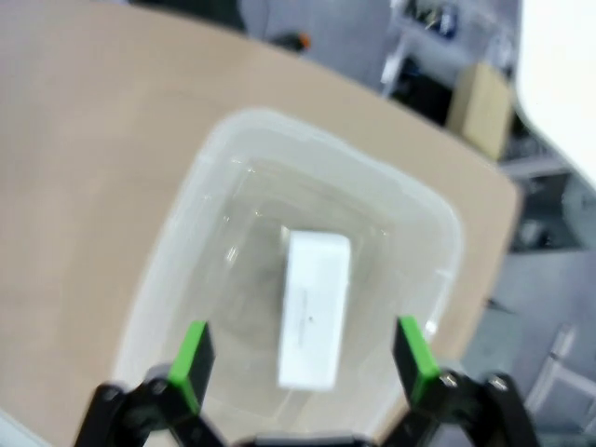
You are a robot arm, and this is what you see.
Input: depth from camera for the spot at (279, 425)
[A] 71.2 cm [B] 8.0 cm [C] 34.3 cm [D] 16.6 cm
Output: C
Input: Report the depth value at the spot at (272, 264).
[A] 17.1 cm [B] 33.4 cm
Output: B
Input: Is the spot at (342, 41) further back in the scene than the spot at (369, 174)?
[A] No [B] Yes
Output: B
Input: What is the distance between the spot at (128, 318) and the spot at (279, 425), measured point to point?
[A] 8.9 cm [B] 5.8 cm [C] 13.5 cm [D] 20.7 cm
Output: D
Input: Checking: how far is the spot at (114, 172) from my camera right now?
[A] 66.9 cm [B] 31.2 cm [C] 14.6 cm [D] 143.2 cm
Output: B
